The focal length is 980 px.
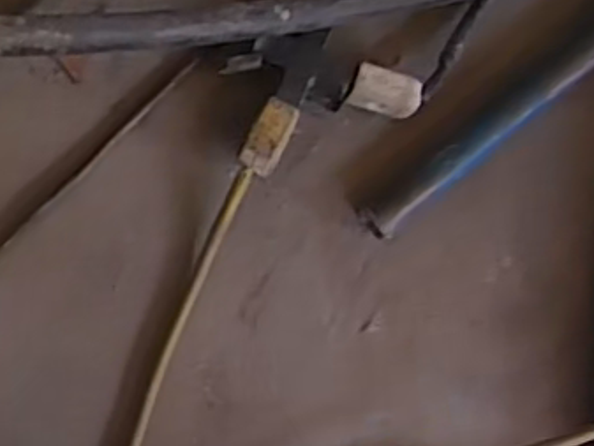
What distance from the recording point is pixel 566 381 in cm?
61.4

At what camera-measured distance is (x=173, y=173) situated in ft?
1.850

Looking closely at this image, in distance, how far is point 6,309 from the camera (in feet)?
1.798

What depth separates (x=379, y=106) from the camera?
572mm

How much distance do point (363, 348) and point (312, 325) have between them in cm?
3.4

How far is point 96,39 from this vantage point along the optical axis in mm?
484

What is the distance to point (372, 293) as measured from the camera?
0.598 metres

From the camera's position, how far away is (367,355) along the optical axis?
0.597 m

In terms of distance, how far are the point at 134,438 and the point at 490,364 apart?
21.9cm

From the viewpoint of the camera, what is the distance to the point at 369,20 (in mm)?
569

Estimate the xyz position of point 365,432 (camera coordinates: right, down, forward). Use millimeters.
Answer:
(41, 125, 591)

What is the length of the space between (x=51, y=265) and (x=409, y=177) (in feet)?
0.715

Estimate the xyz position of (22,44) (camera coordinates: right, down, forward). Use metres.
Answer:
(-0.129, -0.084, 0.454)

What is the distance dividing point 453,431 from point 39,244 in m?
0.274

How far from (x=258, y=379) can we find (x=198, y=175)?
124 mm

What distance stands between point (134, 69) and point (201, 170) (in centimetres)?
7.0

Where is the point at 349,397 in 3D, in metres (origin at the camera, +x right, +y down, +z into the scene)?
(0.031, 0.105, 0.593)

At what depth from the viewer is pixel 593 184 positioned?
24.48 inches
